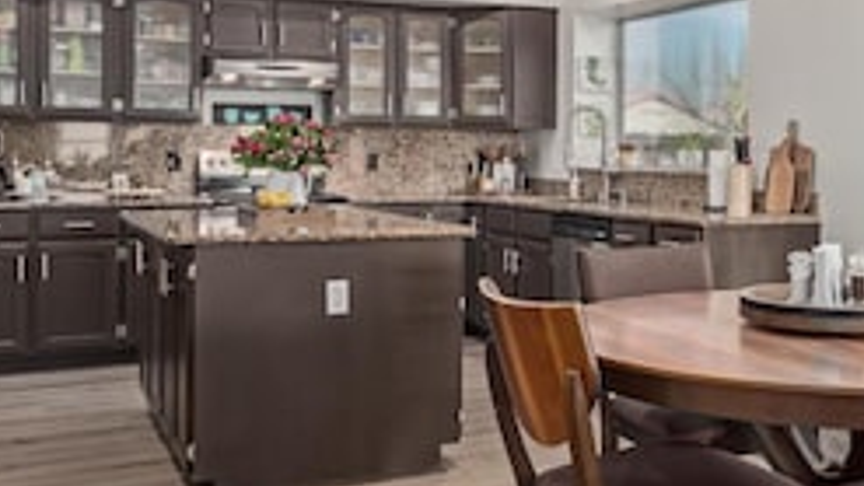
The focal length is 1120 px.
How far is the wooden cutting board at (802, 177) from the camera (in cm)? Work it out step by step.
Opposite edges: (803, 141), (803, 214)
Physical span ~ 31.7 cm
Span in pixels = 214 - 141 = 73 px
Depth = focal length * physical span / span in pixels = 1120 * 31.7 / 73 = 486.4 cm
